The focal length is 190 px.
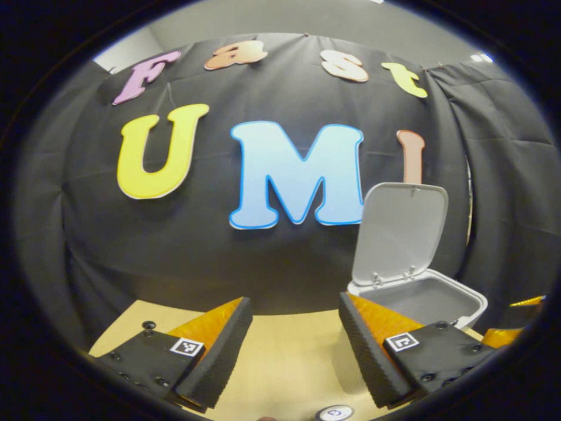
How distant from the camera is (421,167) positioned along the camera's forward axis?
0.528m

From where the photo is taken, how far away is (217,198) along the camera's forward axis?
484mm

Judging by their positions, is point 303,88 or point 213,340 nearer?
point 213,340

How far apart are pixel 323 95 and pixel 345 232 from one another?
503mm

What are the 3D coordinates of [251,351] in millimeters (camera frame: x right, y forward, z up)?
(-85, 361, -423)

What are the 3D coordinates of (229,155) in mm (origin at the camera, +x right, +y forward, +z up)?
(-139, 480, 171)

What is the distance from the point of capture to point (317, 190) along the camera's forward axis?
0.501 m

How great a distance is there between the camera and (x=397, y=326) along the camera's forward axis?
0.072 meters

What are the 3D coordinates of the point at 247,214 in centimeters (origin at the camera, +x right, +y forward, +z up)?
(-8.7, 48.6, -1.1)

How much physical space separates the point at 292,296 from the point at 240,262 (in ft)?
0.676

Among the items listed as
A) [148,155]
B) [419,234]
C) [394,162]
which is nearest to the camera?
[419,234]

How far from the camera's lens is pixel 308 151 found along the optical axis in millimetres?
494

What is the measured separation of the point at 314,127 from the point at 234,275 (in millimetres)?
541

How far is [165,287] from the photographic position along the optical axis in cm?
49.0

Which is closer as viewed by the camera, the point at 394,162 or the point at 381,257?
the point at 381,257

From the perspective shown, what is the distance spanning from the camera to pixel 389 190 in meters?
0.250

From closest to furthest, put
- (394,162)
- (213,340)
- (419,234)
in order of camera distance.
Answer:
(213,340), (419,234), (394,162)

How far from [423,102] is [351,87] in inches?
15.90

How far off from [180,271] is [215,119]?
522mm

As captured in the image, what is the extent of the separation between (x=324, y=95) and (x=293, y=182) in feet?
1.167

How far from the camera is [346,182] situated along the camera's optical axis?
498 mm

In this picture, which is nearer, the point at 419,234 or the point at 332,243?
the point at 419,234

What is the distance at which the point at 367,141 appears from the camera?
509 mm
